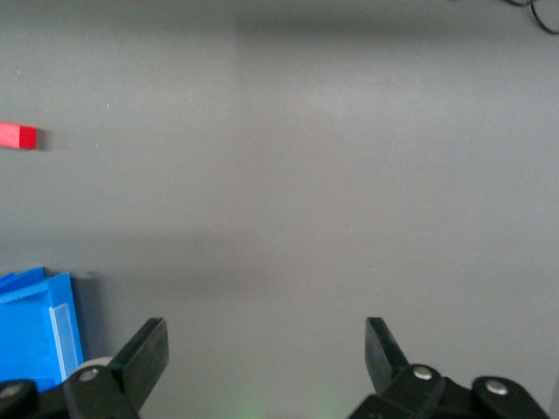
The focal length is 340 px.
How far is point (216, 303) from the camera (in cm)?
62.1
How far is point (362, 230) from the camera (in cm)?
59.2
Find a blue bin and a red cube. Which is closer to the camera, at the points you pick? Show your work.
Blue bin: at (35, 324), depth ≈ 61.2 cm
Red cube: at (17, 136), depth ≈ 52.8 cm
Comparison: 52.8 < 61.2
Answer: red cube
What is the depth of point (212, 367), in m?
0.649
